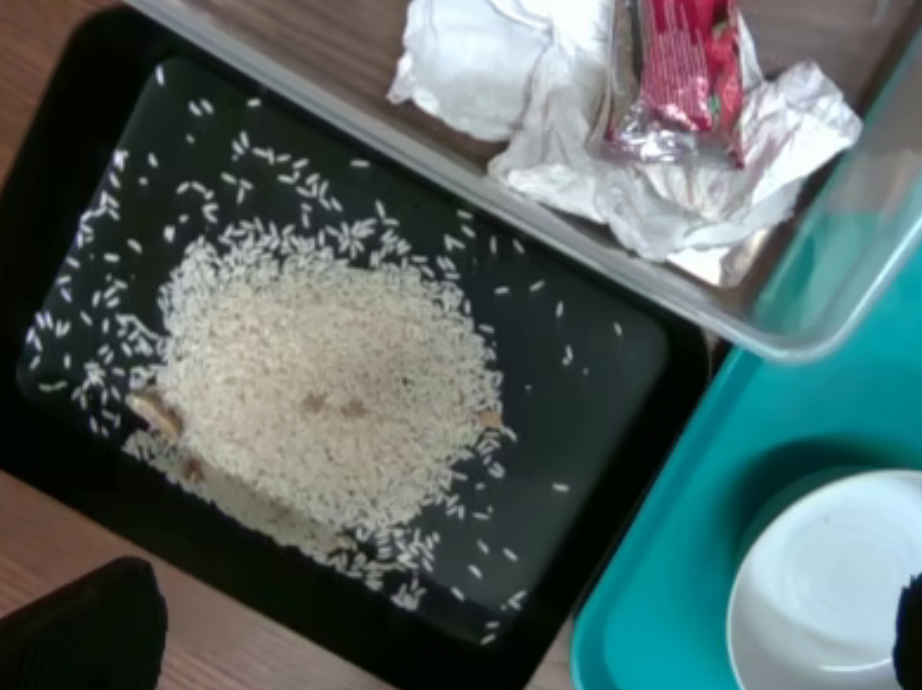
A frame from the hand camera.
If the end effector wanted to touch the black tray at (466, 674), how should it shift along each of its own axes? No need to be exact.
Answer: left by 28 millimetres; down by 205 millimetres; forward by 159 millimetres
would 120 millimetres of forward travel leave the gripper short of the bowl at (892, 525)
Yes or no?
Answer: yes
What planar nudge makes the fingers point straight at the red wrapper? No need to be exact.
Answer: right by 49 millimetres; up by 44 millimetres
Looking at the image, is the bowl at (892, 525) situated on the gripper's left or right?
Answer: right
What is the depth gap between the gripper fingertips and the red wrapper, along the approach direction only? No need to be exact.
Answer: 208 millimetres
